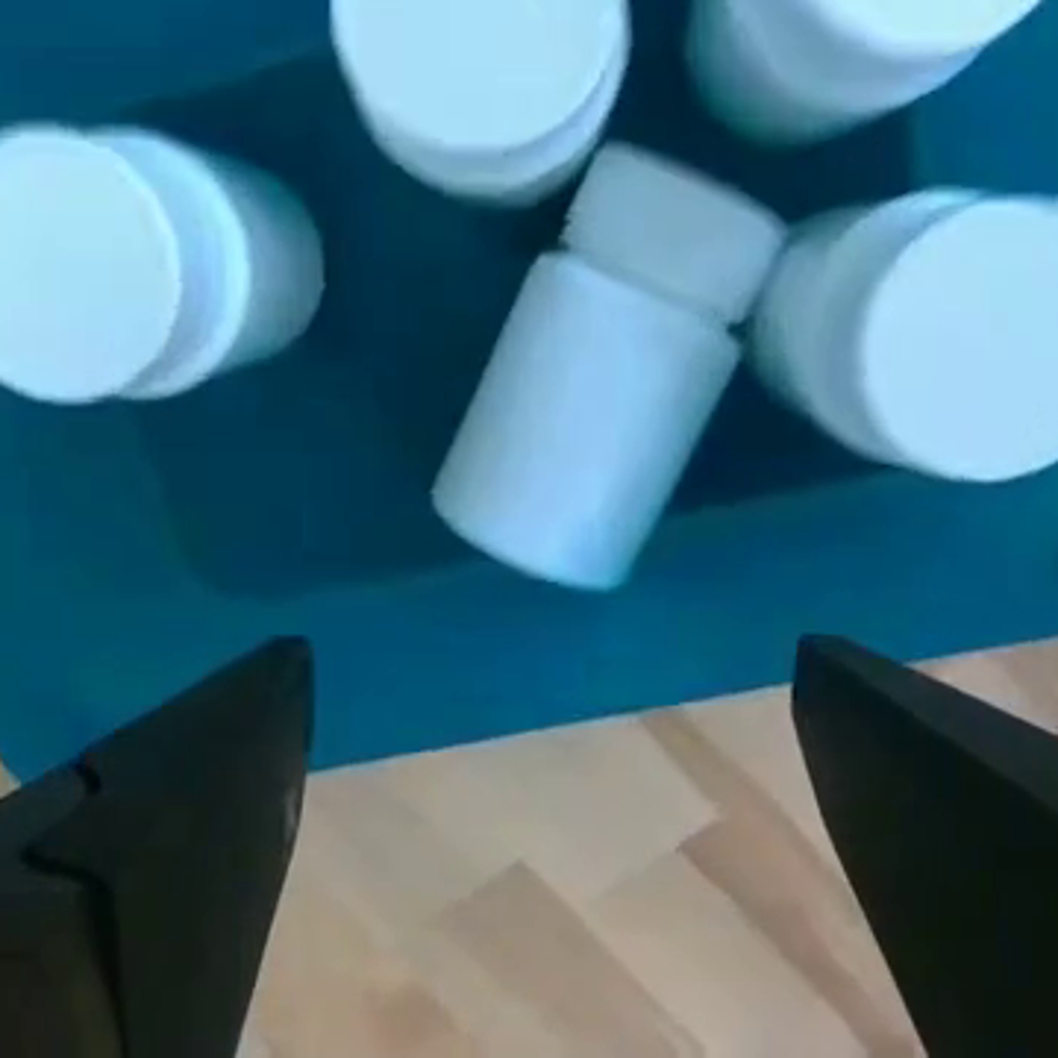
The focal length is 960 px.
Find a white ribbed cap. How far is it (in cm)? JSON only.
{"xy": [662, 230], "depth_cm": 15.4}
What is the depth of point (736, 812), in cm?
22.0
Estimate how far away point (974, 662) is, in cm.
20.7
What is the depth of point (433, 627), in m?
0.212
